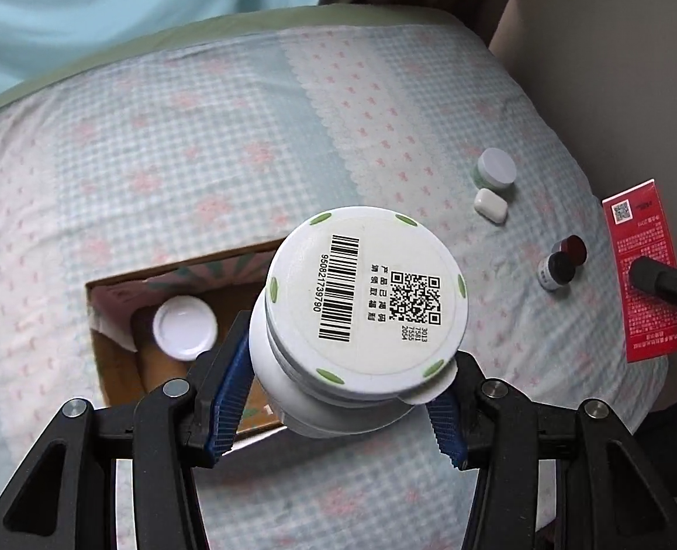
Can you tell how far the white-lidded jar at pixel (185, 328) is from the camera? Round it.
About 35 centimeters.
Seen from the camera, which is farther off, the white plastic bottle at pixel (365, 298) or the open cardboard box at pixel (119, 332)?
The open cardboard box.
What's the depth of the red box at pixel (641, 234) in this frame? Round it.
About 16 centimeters.
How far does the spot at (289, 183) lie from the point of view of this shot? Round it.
About 47 centimeters.
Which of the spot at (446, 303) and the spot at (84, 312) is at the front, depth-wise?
The spot at (446, 303).
